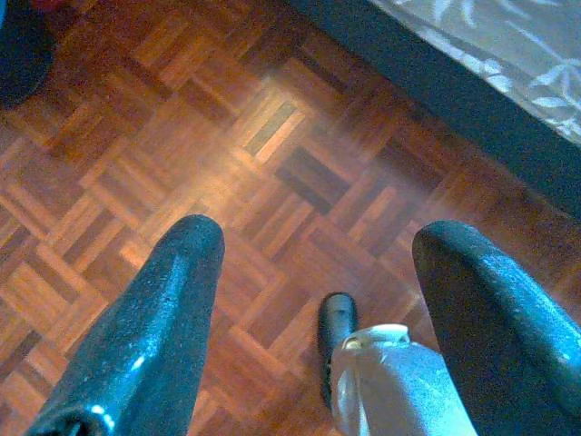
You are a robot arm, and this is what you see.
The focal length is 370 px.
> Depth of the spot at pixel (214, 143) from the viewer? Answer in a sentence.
The estimated depth of the spot at pixel (214, 143) from the camera is 716 mm.
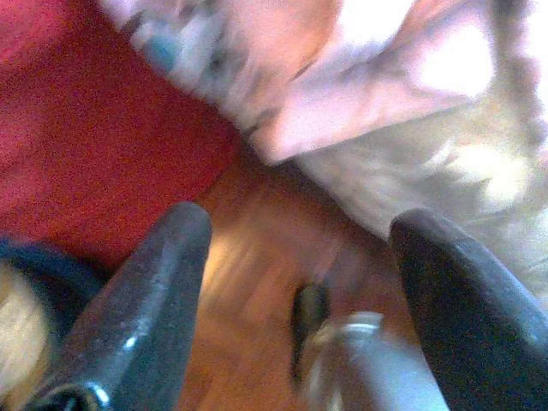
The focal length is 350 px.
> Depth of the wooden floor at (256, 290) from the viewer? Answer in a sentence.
The estimated depth of the wooden floor at (256, 290) from the camera is 653 mm.
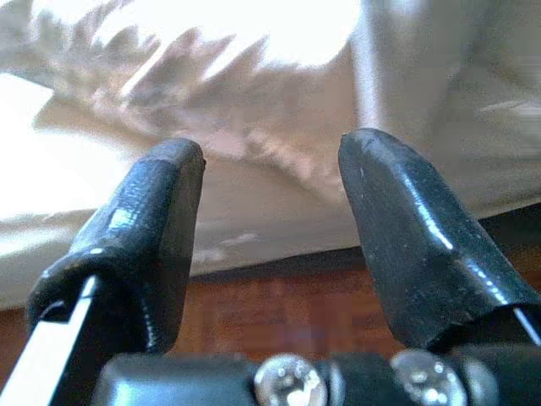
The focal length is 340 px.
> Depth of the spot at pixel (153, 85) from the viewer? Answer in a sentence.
The estimated depth of the spot at pixel (153, 85) from the camera is 252 mm.
